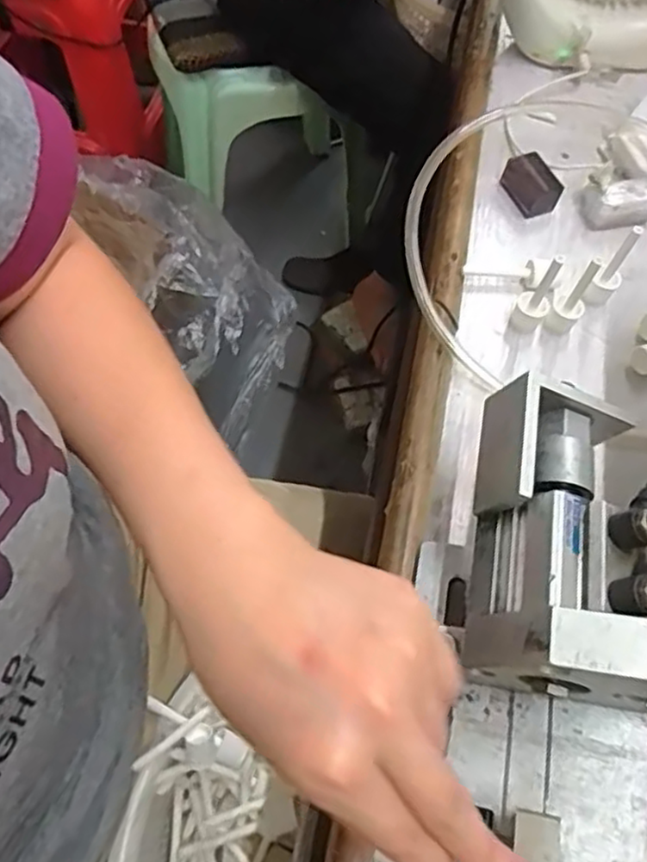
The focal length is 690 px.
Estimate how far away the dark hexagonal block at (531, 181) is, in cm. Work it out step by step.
Edges: (509, 157), (551, 212)
Real size: about 4.8 cm
Size in the image = sqrt((551 - 509)^2 + (212 - 157)^2) = 69 px
Depth = focal length * real size / size in the image = 690 * 4.8 / 69 = 48.0 cm
